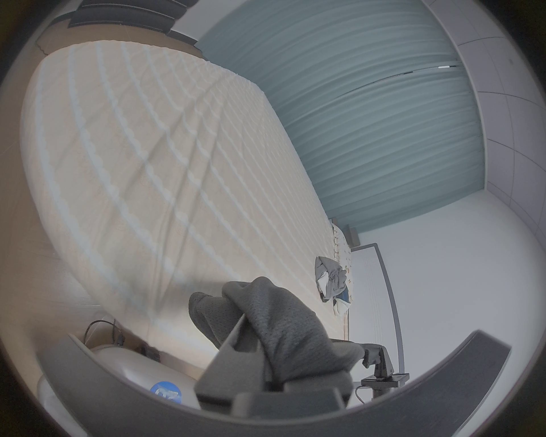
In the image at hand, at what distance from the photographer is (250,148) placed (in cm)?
53.0

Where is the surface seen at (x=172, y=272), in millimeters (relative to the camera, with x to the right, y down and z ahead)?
(-156, 85, 196)

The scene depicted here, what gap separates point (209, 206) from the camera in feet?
0.977

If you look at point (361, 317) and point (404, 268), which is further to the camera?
point (404, 268)

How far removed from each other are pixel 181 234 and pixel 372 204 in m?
2.015

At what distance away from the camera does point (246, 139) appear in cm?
51.9

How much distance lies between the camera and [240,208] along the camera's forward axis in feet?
1.256

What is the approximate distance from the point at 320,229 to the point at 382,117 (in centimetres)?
134.5

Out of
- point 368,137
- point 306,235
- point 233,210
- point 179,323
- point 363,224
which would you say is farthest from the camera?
point 363,224

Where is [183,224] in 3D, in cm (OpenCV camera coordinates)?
(-15.6, 1.1, 23.6)

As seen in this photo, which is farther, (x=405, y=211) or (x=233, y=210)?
(x=405, y=211)

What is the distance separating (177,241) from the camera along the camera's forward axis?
21.8cm

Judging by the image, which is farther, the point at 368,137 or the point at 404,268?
the point at 368,137

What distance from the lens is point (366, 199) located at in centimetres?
163.1

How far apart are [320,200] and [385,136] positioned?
1.060 metres

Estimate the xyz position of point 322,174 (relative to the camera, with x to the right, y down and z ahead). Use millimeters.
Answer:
(576, -508, 1631)

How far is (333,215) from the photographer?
1883 mm

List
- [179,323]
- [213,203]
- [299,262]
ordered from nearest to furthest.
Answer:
1. [179,323]
2. [213,203]
3. [299,262]

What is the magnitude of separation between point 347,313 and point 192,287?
4.660ft

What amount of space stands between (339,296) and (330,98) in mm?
1750

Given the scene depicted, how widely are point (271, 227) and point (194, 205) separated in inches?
10.83

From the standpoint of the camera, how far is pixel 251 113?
646mm

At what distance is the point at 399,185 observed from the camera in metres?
1.406
